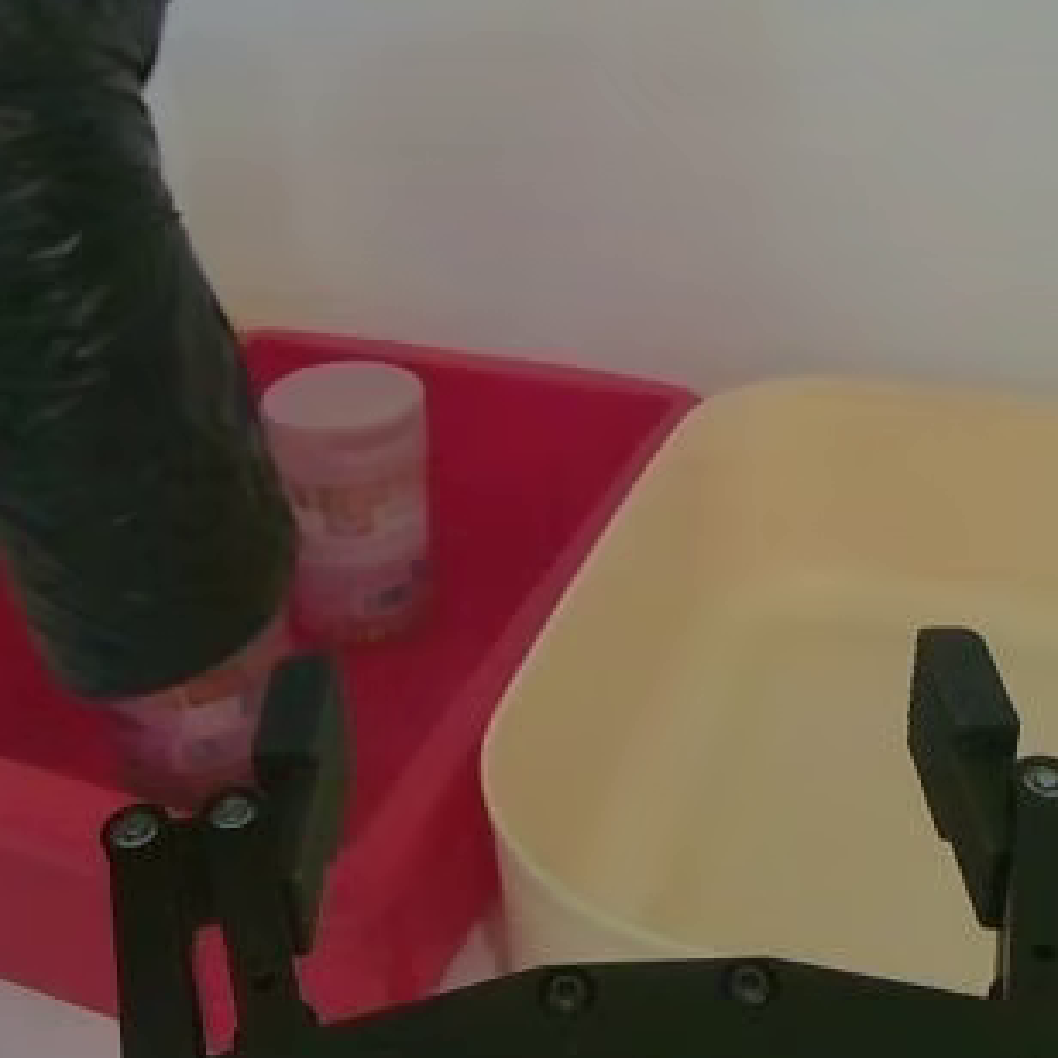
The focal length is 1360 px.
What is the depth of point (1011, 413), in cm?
42.0
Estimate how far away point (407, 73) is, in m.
0.502
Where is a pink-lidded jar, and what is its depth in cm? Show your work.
Pixel: (345, 420)
Edges: (340, 362), (363, 639)
Size in pixels = √((363 - 340)² + (639 - 362)²) = 278 px
True size ≈ 8.7 cm
Distance = focal length × true size / size in pixels = 1360 × 8.7 / 278 = 42.6 cm
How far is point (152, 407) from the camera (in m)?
0.196
